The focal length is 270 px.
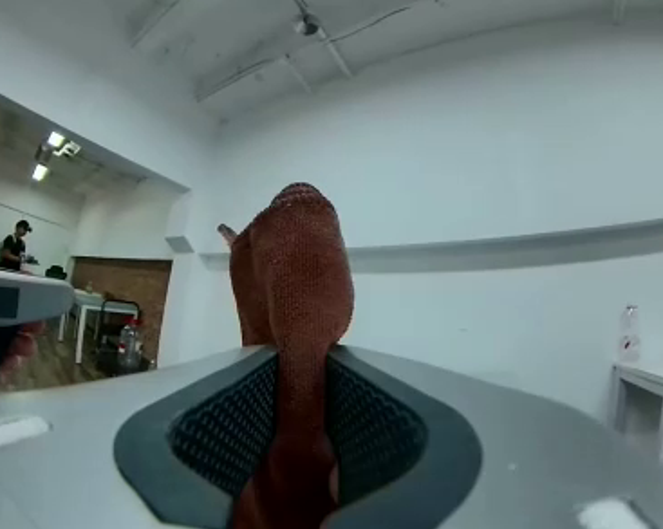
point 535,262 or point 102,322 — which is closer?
point 535,262

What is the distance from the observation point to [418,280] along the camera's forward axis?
1.598 m

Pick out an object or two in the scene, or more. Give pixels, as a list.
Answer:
- cloth (291, 338)

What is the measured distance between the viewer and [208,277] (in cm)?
245.2

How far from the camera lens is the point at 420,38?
155.1cm

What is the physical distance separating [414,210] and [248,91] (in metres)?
1.933

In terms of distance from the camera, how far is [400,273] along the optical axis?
5.421ft

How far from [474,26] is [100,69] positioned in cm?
292.1

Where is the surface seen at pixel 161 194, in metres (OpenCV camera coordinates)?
(-2.164, -0.839, 3.013)

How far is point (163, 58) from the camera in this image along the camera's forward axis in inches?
72.57

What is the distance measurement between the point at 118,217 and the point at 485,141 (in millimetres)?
4838

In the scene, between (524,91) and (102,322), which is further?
(102,322)

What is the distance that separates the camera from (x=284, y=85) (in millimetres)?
2097

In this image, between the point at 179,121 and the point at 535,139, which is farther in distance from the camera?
the point at 179,121

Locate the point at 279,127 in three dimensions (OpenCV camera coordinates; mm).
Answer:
(-460, -1206, 2174)

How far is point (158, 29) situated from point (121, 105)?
71.7 centimetres

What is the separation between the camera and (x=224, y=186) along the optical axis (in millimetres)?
2371

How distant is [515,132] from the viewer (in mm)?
1301
